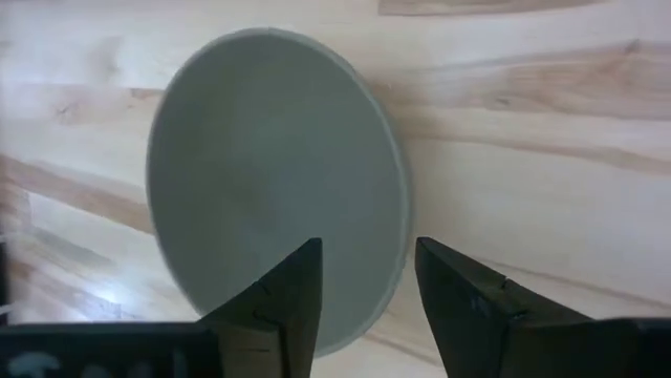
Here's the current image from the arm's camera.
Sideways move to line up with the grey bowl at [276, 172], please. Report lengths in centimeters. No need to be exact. From here, 5 centimeters to the left.
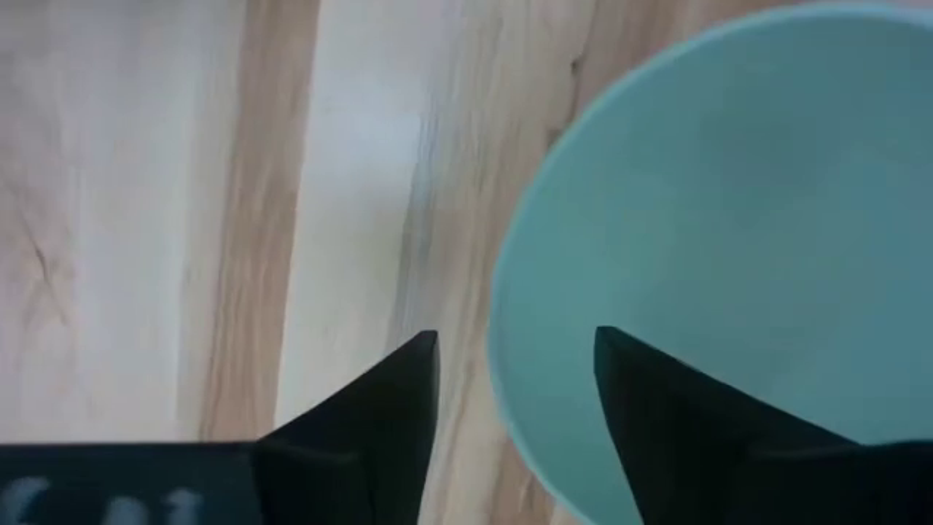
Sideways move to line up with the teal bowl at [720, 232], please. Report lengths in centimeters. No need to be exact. From here, 9 centimeters to the right.
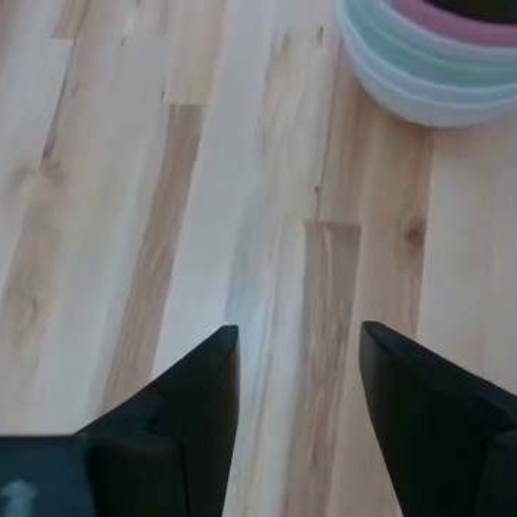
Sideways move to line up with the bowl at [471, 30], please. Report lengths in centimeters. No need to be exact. From here, 9 centimeters to the right.
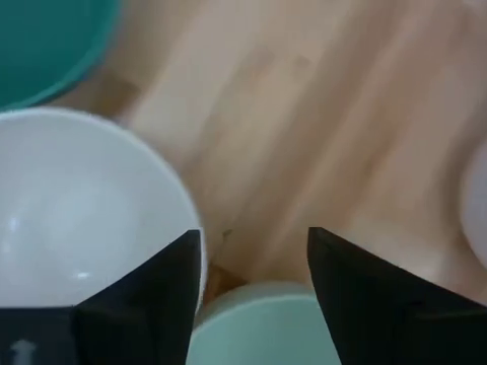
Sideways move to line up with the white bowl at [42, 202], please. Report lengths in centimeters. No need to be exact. From here, 12 centimeters to the left.
